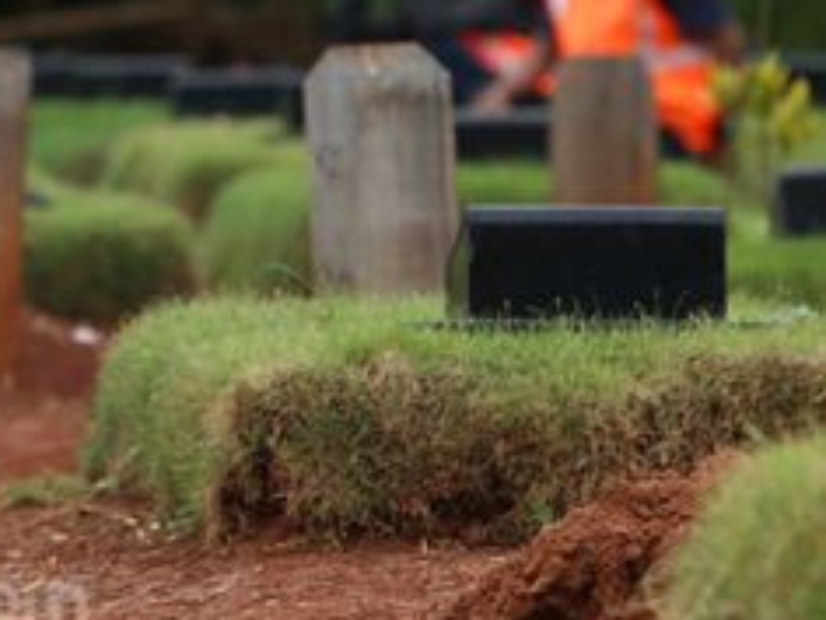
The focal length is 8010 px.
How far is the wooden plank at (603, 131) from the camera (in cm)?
2128.1
